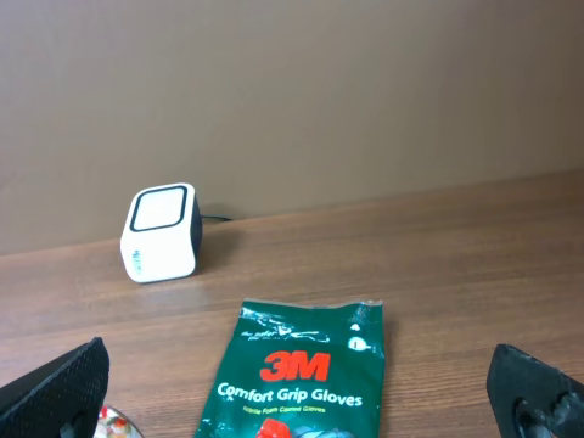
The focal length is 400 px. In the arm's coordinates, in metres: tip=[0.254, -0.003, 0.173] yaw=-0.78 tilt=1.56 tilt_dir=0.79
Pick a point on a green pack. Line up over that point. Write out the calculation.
Green pack: pixel (297, 387)
Where the gripper would land: below the image
Gap right in the image ≈ -0.025 m
Gap up in the image ≈ 0.143 m
Image right, in the arm's axes = (cos(yaw), sin(yaw)) = (cos(-0.78), sin(-0.78)) = (0.711, -0.703)
Image up, in the arm's axes = (-sin(yaw), cos(yaw)) = (0.703, 0.711)
Move = gap right × image right + gap up × image up = -0.025 × (0.711, -0.703) + 0.143 × (0.703, 0.711) = (0.083, 0.119) m
New position = tip + move = (0.254, -0.003) + (0.083, 0.119) = (0.337, 0.116) m
Distance to move = √(0.083² + 0.119²) = 0.145 m
Lined up before the move (within 0.02 m)? 0.145 ≥ 0.02, so no
